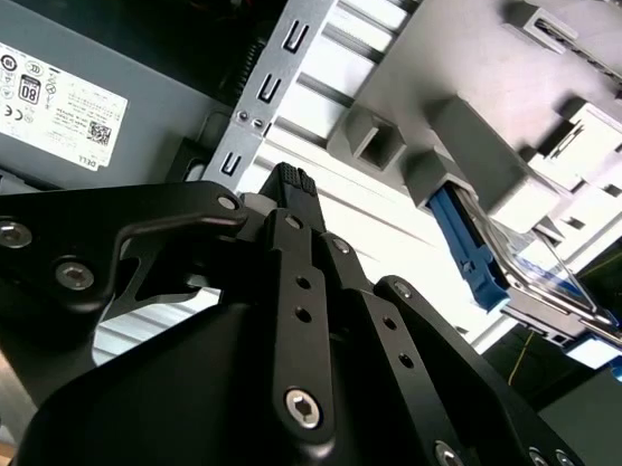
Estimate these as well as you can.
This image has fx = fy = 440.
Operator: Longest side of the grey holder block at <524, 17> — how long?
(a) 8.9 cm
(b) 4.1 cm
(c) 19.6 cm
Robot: (b)
